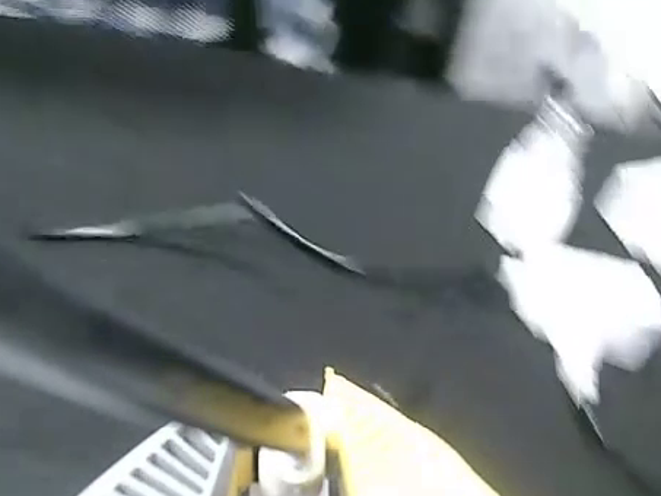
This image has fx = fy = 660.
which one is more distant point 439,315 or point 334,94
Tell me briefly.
That would be point 334,94.
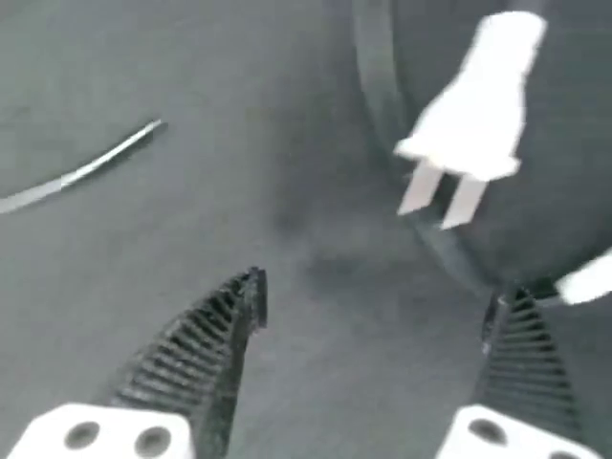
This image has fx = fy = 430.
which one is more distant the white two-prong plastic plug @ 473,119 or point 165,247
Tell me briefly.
That would be point 165,247.
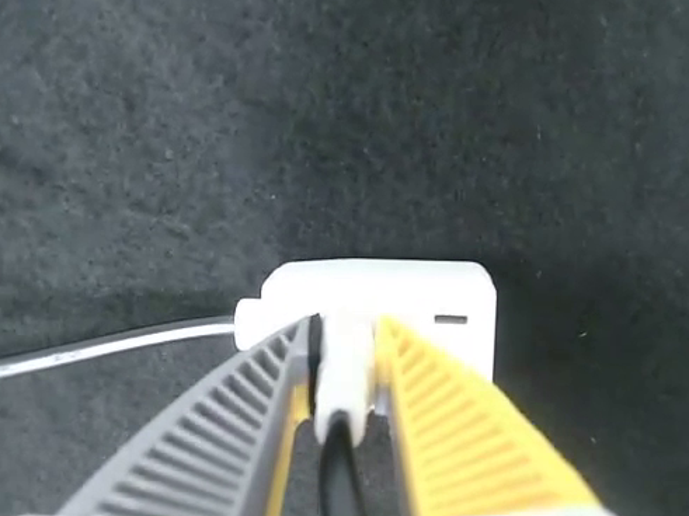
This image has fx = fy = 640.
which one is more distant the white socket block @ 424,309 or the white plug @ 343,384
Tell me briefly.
That would be the white socket block.
